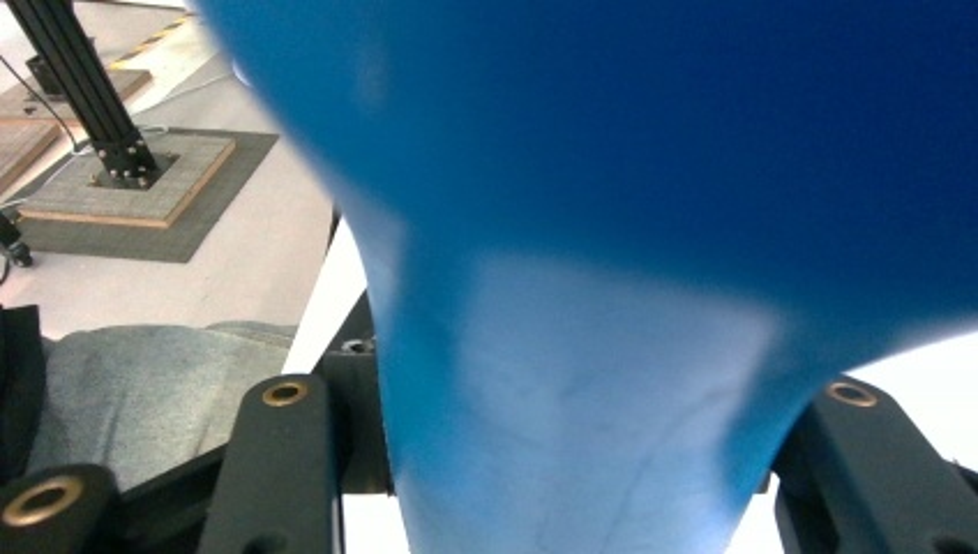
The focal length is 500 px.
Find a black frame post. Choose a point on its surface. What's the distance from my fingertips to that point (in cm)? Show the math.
Where the fingertips would meet: at (527, 305), depth ≈ 11.2 cm
Black frame post: at (88, 98), depth ≈ 122.3 cm
Forward = object depth - fingertip depth = 122.3 - 11.2 = 111.1 cm
Right of the fingertips ≈ -99.1 cm
Down from the fingertips ≈ -44.4 cm
Straight-line distance = sqrt(forward^2 + right^2 + down^2) = sqrt(111.1^2 + (-99.1)^2 + (-44.4)^2) = 155.4 cm
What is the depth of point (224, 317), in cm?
105.9
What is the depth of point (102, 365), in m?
0.327
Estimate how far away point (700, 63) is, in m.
0.034
